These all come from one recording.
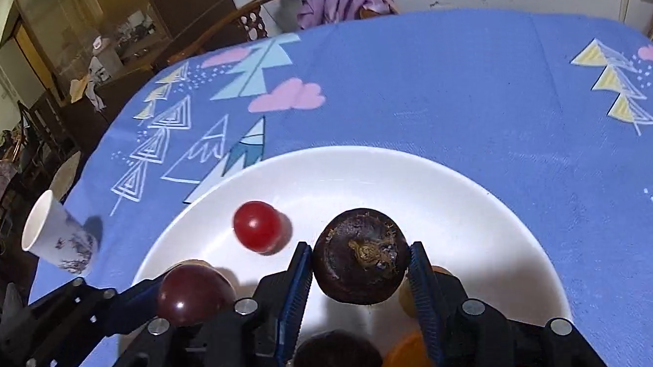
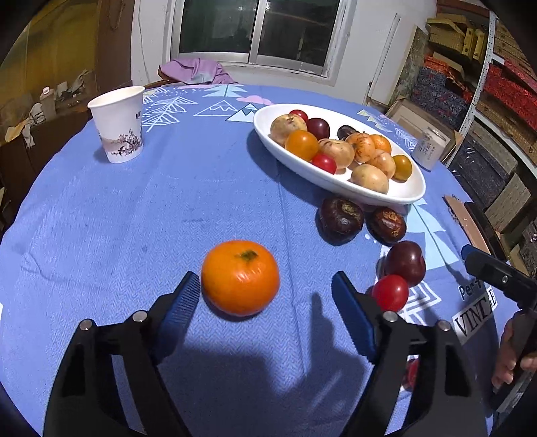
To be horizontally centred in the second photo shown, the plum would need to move left.
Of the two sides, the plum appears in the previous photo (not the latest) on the left.
